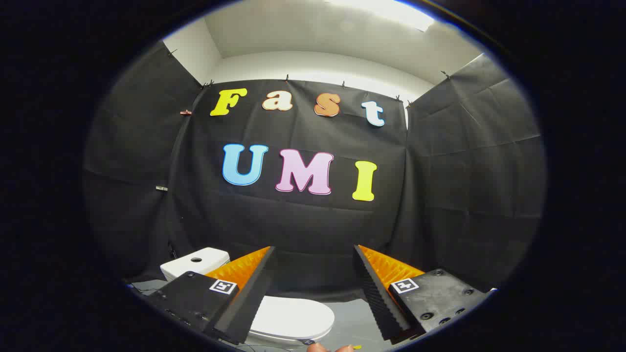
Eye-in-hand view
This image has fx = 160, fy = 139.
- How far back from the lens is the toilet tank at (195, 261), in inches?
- 16.2 in
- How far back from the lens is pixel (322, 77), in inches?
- 45.8 in
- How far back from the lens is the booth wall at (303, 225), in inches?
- 38.2 in
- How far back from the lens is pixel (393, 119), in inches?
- 44.9 in
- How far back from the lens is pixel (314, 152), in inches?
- 41.3 in
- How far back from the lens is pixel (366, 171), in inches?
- 41.8 in
